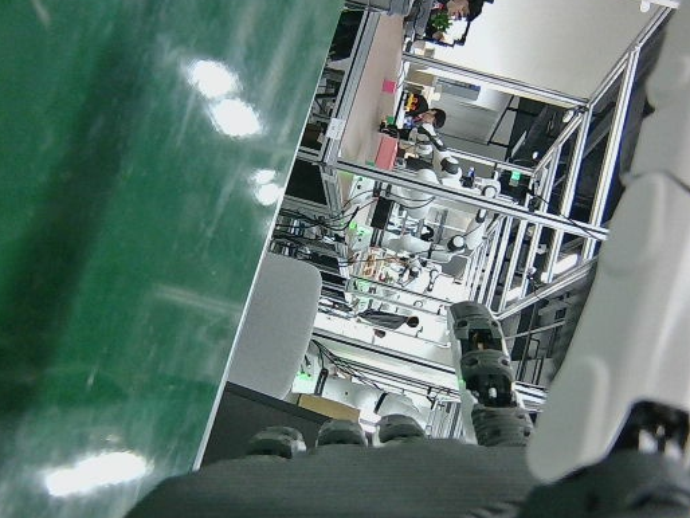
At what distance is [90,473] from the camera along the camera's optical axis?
0.157m

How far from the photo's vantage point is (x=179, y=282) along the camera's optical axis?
185 millimetres

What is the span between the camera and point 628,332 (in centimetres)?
7.9

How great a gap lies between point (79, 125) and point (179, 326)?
94 mm

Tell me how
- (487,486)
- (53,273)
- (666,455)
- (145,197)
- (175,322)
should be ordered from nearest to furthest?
1. (666,455)
2. (487,486)
3. (53,273)
4. (145,197)
5. (175,322)

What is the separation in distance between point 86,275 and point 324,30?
211 millimetres

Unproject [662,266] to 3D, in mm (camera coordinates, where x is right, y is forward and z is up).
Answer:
(41, 79, -1)

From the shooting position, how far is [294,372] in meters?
1.842

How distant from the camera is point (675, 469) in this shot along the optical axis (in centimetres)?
7.2

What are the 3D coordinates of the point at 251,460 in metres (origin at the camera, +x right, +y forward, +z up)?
(-0.016, 0.108, -0.036)

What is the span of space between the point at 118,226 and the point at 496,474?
9.3 cm

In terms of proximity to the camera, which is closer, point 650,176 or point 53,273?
point 650,176

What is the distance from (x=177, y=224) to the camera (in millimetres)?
172

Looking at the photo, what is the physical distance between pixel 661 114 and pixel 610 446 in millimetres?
46

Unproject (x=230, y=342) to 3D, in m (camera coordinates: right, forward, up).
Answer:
(-0.051, 0.276, -0.037)

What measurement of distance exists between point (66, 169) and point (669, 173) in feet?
0.317

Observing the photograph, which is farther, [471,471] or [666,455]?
[471,471]

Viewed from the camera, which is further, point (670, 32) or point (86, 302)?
point (86, 302)

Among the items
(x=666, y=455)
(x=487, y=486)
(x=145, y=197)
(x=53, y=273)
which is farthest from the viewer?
(x=145, y=197)

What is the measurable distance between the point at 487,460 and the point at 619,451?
31mm

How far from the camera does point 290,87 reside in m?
0.261

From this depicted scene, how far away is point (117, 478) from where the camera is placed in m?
0.175

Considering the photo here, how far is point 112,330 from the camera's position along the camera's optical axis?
147mm
